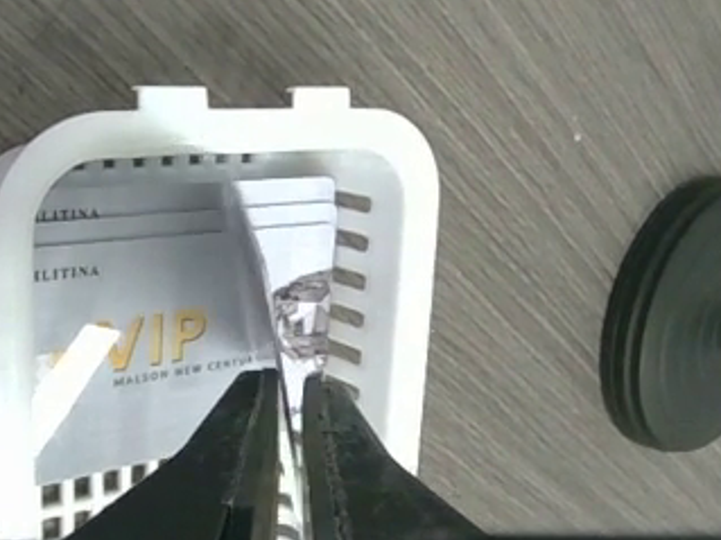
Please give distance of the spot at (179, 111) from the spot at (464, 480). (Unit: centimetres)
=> 19.1 centimetres
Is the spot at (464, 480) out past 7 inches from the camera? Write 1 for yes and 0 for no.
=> 1
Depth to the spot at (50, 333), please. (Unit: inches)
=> 8.0 inches
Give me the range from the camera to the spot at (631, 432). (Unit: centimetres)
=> 37.9 centimetres
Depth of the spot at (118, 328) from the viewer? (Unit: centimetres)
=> 21.2 centimetres
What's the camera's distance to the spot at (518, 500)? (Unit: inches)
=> 13.9 inches
